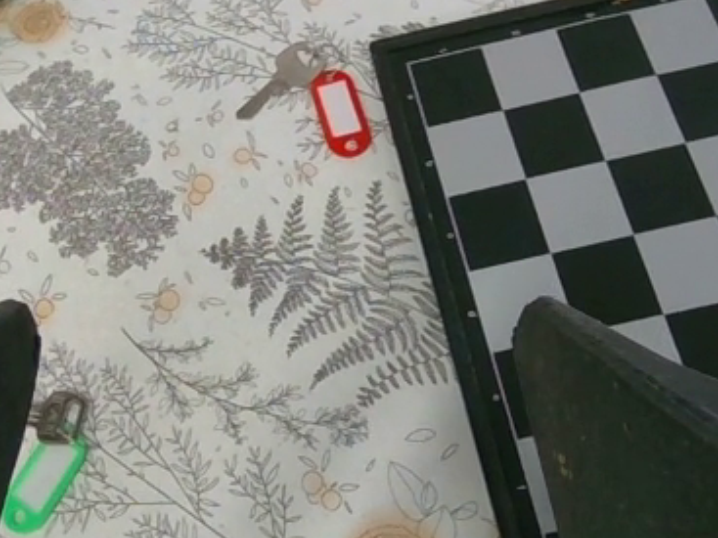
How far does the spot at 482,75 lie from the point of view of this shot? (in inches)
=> 15.6 in
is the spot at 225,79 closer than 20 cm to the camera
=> no
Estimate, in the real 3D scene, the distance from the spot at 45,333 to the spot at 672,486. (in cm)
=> 34.3 cm
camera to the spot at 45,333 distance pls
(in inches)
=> 15.3 in
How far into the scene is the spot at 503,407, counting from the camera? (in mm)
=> 349 mm
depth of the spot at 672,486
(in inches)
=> 3.9 in
